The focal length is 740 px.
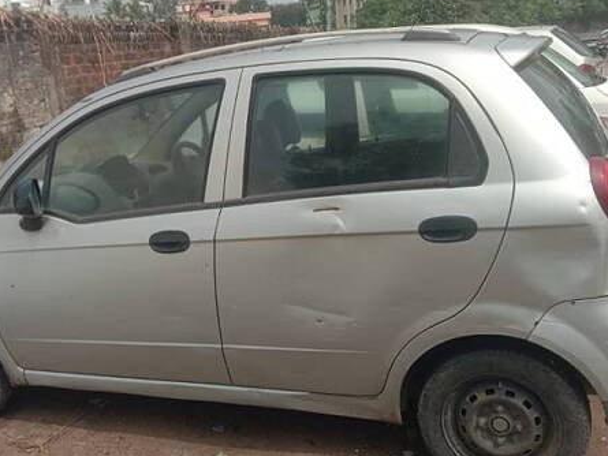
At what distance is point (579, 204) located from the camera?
2.68m

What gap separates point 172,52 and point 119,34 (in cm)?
138

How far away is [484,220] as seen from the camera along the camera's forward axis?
108 inches

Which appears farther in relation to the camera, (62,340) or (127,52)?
(127,52)

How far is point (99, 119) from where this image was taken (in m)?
3.51

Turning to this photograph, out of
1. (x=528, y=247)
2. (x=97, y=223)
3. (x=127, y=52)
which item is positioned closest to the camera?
(x=528, y=247)

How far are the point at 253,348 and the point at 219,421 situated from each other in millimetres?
790

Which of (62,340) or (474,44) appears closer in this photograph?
(474,44)

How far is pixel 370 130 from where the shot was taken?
9.78 feet

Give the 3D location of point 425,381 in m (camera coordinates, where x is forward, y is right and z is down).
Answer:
(3.06, 0.50, 0.64)

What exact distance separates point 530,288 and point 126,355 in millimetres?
1857

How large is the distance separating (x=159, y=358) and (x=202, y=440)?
1.74 feet

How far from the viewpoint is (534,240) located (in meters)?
2.71

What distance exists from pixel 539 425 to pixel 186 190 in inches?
69.0

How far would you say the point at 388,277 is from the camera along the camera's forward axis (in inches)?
114

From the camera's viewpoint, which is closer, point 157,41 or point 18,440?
point 18,440

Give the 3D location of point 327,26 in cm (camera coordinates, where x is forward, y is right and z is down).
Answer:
(2651, 81, -710)

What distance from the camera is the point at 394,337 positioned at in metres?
2.95

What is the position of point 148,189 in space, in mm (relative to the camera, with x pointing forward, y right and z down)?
(3344, -706, -176)

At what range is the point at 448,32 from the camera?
331 cm

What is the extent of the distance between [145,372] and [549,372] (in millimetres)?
1808

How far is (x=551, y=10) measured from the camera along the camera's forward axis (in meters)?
42.6

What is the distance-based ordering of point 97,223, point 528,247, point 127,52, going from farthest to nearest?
point 127,52
point 97,223
point 528,247
